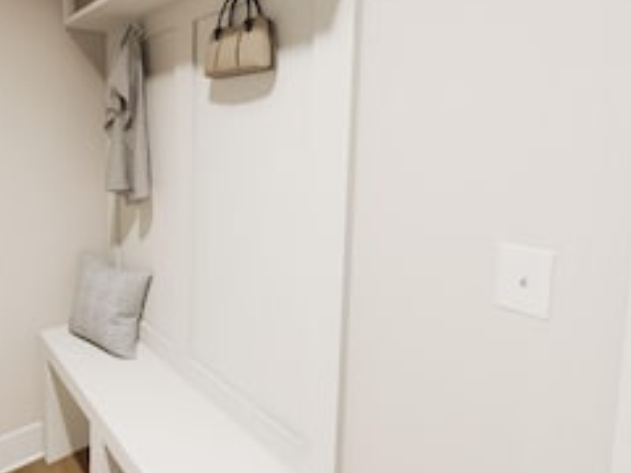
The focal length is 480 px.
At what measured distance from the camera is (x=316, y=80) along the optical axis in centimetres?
124

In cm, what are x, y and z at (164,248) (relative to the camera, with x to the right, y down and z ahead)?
(-61, 5, 185)

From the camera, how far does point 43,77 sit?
1.74 m

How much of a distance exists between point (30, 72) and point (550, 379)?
187cm

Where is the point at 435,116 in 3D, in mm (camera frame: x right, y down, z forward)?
(207, -262, 1143)

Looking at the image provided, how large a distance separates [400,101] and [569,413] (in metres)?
0.63

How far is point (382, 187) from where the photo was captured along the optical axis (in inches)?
48.9

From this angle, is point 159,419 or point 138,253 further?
point 138,253

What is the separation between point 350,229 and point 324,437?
536mm

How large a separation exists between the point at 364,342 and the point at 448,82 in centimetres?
63

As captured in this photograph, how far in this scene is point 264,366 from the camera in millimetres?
1537

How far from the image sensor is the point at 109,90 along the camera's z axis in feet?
6.16

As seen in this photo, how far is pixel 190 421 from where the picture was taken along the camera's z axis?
1.61 m

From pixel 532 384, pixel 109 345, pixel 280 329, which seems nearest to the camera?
pixel 532 384

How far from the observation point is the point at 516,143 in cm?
107

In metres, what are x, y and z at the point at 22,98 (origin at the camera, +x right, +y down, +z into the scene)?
(-1.21, -0.57, 1.68)

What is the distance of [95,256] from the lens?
2063 millimetres

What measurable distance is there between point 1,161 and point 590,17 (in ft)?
6.00

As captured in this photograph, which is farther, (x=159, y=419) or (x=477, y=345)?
(x=159, y=419)

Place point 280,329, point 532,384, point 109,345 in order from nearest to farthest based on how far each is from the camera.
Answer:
point 532,384
point 280,329
point 109,345

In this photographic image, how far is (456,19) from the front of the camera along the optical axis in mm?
1078

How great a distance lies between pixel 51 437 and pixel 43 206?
104 cm

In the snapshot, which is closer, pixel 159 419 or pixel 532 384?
pixel 532 384
